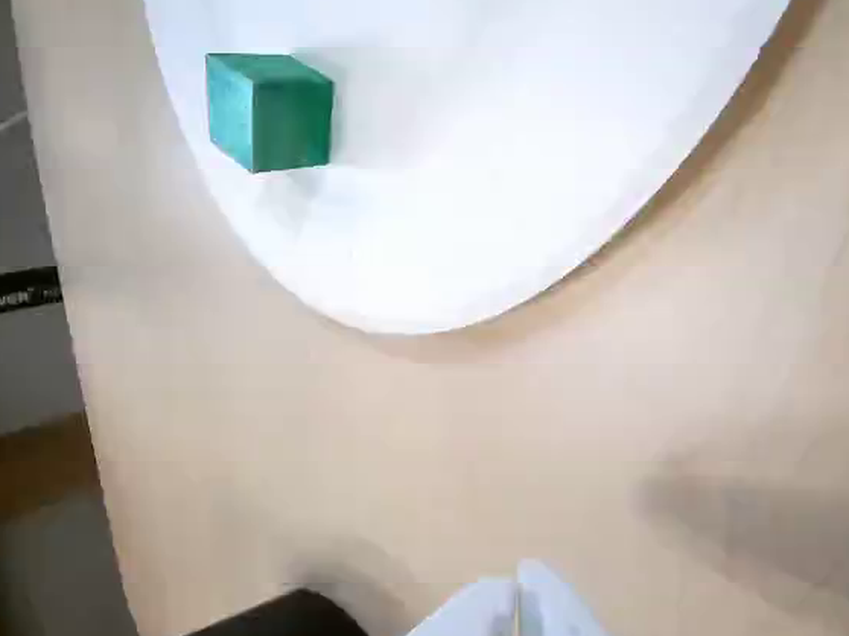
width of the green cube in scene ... 30 mm.
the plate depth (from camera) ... 99 mm.
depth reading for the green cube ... 122 mm.
